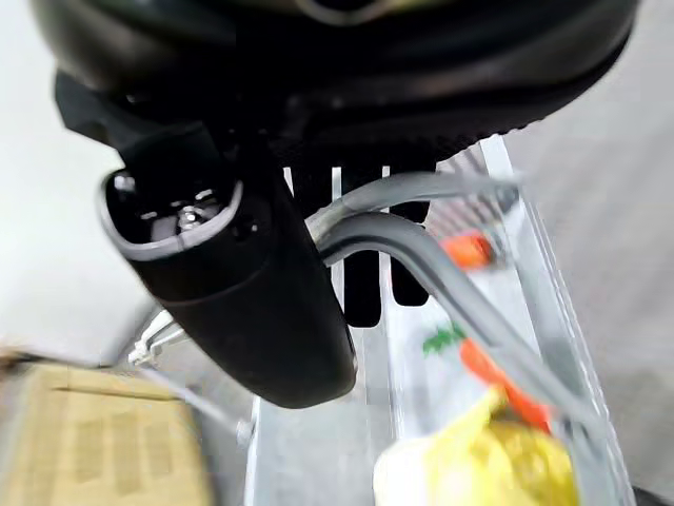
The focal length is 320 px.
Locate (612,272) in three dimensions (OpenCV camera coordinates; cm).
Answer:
(50.4, 1.9, 58.0)

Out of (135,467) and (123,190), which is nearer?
(123,190)

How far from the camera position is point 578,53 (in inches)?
1.85

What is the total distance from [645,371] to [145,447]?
1090 mm

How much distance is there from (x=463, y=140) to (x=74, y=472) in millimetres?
966

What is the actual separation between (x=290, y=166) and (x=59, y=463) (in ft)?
3.097

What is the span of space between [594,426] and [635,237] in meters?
0.586

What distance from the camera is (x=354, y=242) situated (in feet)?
0.309

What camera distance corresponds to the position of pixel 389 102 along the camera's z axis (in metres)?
0.053

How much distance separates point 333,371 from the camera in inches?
3.29

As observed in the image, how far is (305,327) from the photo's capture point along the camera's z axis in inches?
2.71

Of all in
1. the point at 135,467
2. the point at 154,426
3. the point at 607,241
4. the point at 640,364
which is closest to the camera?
the point at 640,364

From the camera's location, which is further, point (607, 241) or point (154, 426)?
point (154, 426)

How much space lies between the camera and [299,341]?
70 millimetres

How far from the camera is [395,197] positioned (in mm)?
96

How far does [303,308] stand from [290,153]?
0.033 meters

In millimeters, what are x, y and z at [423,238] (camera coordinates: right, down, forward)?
(25, -7, 93)

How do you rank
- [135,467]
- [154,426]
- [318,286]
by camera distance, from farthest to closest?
1. [154,426]
2. [135,467]
3. [318,286]

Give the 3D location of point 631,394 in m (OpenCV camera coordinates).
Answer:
(0.460, 0.207, 0.492)

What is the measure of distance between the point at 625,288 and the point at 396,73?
28.15 inches

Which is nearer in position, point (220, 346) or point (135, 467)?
point (220, 346)

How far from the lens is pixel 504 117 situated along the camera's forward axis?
0.058m

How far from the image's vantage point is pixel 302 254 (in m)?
0.062
